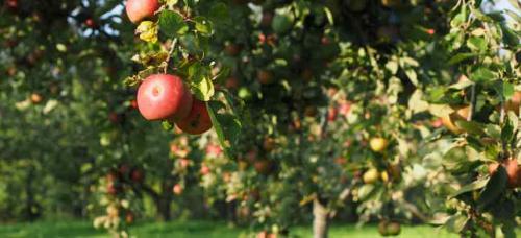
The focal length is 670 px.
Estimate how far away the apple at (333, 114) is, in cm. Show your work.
Edge pixels: (332, 106), (332, 121)
Actual span ≈ 18.2 cm
Span in the image = 121 − 106 = 15 px
Distance from the camera = focal length × actual span / span in the image = 670 × 18.2 / 15 = 812.9 cm
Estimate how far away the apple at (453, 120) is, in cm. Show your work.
Edge pixels: (441, 122), (470, 109)
Actual span ≈ 13.7 cm
Span in the image = √((470 − 441)² + (122 − 109)²) = 32 px
Distance from the camera = focal length × actual span / span in the image = 670 × 13.7 / 32 = 286.8 cm
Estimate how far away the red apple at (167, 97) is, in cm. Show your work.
Edge pixels: (136, 97), (191, 97)
Actual span ≈ 14.0 cm
Span in the image = 191 − 136 = 55 px
Distance from the camera = focal length × actual span / span in the image = 670 × 14.0 / 55 = 170.5 cm
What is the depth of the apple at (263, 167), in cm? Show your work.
Edge pixels: (253, 166), (273, 166)
Actual span ≈ 14.6 cm
Span in the image = 273 − 253 = 20 px
Distance from the camera = focal length × actual span / span in the image = 670 × 14.6 / 20 = 489.1 cm
